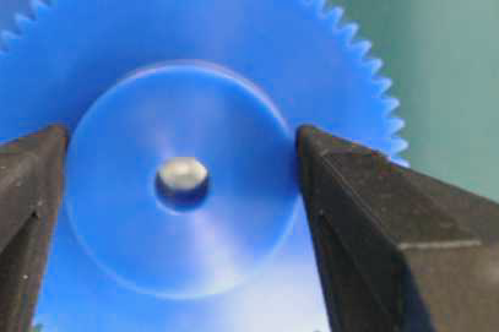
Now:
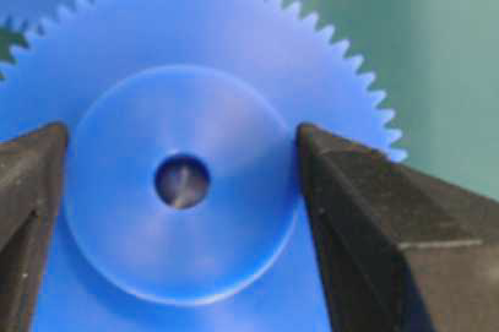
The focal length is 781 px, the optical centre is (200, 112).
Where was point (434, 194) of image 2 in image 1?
on the gripper
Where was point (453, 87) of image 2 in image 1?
hidden
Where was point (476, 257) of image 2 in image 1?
on the gripper
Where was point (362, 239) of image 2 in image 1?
on the gripper
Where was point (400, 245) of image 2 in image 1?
on the gripper
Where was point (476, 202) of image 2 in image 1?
on the gripper
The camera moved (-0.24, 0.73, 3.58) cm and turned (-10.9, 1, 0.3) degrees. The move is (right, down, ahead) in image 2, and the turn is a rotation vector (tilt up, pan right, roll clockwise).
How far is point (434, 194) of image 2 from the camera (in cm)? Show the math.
Match in image 1: it moves with the camera, so can't triangulate
Depth by eye ≈ 11.6 cm
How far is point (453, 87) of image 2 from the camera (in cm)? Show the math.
Match in image 1: hidden, so can't triangulate
Depth by eye ≈ 24.0 cm
